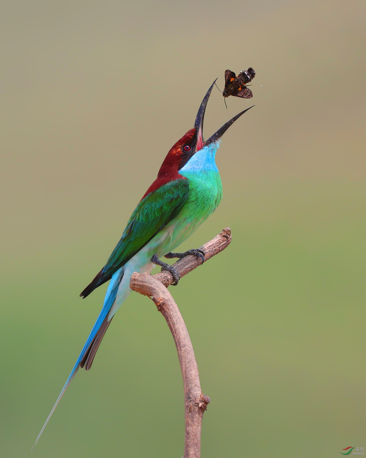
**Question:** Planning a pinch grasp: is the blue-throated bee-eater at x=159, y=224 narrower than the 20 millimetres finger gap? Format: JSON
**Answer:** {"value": false}

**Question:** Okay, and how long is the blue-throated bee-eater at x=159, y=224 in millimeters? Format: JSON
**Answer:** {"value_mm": 275}

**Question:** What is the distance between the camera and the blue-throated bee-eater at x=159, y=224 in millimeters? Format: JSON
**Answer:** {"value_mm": 418}

